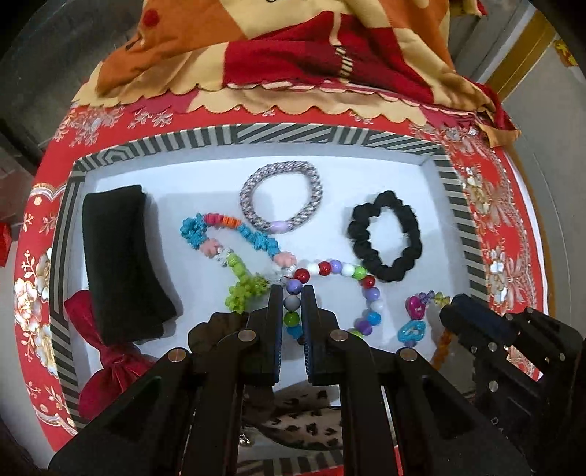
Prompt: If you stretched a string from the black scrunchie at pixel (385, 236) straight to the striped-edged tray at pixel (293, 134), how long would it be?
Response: About 10.4cm, straight-line.

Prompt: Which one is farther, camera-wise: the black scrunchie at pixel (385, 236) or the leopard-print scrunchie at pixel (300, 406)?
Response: the black scrunchie

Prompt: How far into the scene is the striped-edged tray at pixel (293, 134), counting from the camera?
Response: The depth is 15.1cm.

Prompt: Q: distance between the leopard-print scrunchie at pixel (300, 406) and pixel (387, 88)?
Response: That's roughly 33.8cm.

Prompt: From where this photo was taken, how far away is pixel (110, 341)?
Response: Approximately 9.3cm.

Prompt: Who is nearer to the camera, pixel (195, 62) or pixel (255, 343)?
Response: Pixel (255, 343) sits closer.

